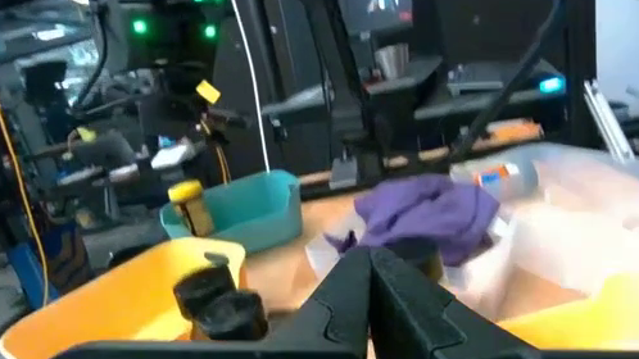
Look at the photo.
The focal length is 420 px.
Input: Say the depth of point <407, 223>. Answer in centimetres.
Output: Its depth is about 41.3 cm.
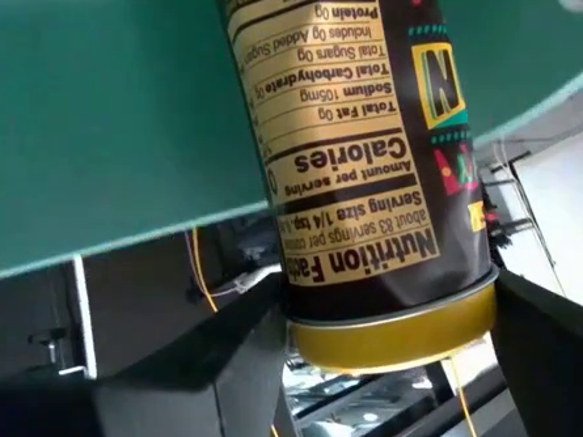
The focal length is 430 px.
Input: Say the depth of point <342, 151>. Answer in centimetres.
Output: Its depth is about 8.6 cm.
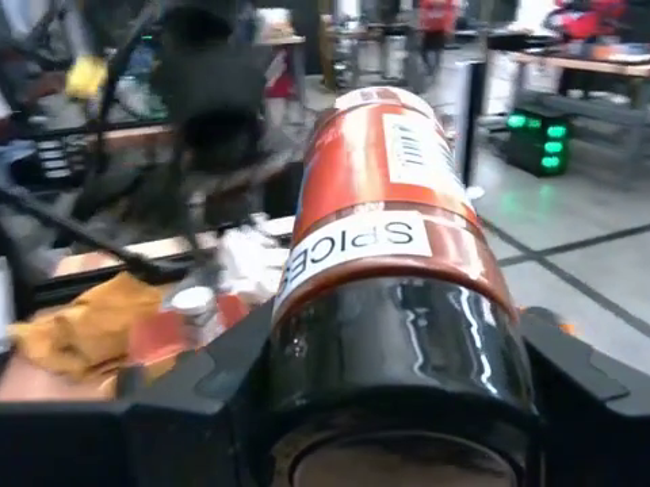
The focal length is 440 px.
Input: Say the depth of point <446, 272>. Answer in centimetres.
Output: Its depth is about 7.0 cm.
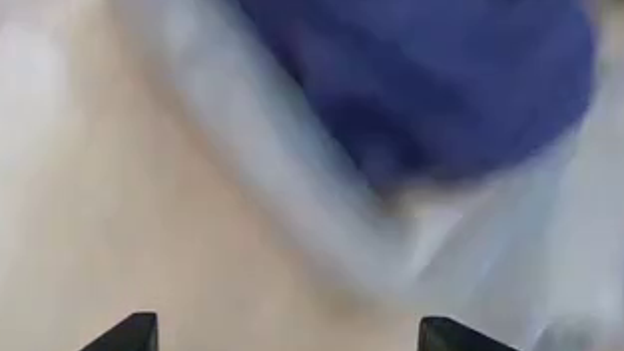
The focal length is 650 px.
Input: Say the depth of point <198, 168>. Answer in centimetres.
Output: Its depth is about 26.9 cm.
